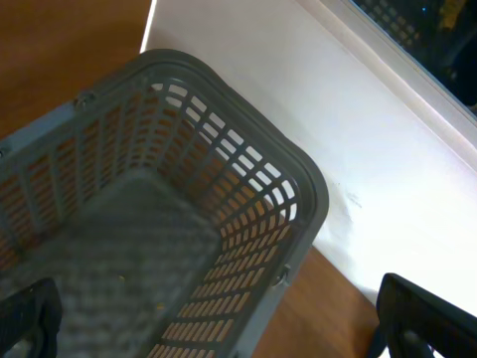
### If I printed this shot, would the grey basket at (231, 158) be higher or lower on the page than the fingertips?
In the shot, the grey basket at (231, 158) appears higher than the fingertips.

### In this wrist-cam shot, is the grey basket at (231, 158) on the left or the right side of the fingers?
In the photo, the grey basket at (231, 158) is found to the right of the gripper.

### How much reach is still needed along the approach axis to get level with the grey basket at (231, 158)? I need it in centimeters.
The forward offset of the grey basket at (231, 158) from the gripper's fingertips along the gripper's pointing direction is 37.6 cm.

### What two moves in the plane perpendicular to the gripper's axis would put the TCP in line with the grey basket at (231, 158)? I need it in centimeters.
To line the gripper up with the grey basket at (231, 158) in its own frame, it should move 1.3 cm right and 11.2 cm down.

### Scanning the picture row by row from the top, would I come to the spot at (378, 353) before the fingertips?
No.

